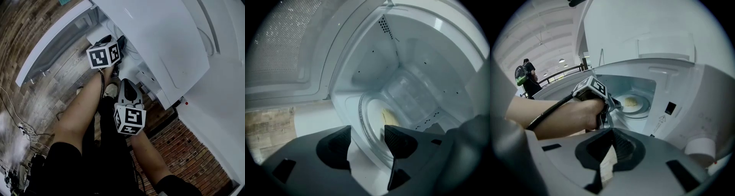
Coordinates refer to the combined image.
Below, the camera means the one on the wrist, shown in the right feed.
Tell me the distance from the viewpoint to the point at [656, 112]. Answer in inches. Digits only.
3.5
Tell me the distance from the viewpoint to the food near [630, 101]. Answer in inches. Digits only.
11.6
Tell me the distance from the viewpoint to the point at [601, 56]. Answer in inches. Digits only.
29.1
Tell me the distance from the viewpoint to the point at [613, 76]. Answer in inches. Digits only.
14.3
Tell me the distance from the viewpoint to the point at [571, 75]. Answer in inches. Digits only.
8.9
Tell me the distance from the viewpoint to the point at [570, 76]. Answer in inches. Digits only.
8.8
